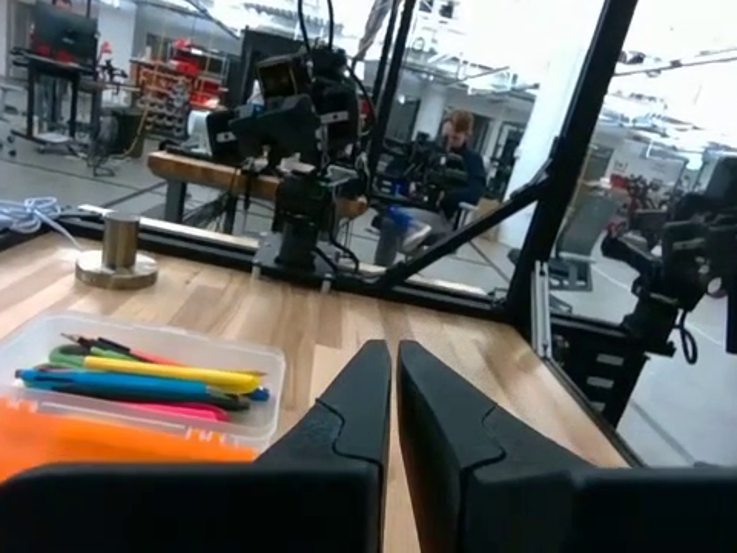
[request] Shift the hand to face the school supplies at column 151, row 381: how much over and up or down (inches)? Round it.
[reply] Pointing the fingers straight at the school supplies at column 151, row 381 calls for a shift of 7 inches to the left and 6 inches down.
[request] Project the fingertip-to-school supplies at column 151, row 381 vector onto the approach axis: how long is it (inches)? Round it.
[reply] Looking down the gripper's axis, the fingertips are behind the school supplies at column 151, row 381 by 10 inches.
